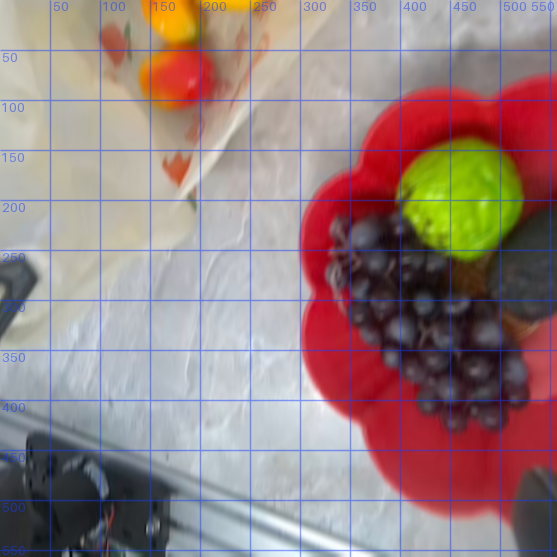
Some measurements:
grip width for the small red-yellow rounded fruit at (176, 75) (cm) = 6.5
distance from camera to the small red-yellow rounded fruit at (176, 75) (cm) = 42.3
